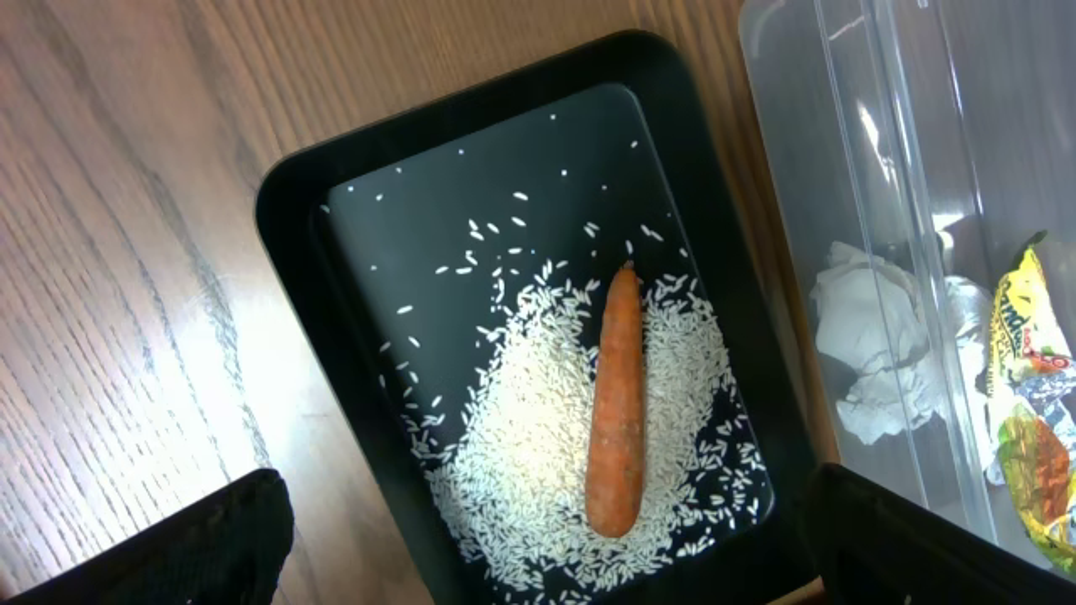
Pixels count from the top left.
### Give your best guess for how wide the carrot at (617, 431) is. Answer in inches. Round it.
Something like 1 inch.

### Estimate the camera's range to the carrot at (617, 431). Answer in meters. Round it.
I'd say 0.26 meters.

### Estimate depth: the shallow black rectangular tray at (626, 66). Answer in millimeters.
Close to 250 millimeters.

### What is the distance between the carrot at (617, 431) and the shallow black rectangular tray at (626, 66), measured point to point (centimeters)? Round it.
Approximately 17 centimeters.

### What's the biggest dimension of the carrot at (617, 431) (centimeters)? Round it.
Looks like 13 centimeters.

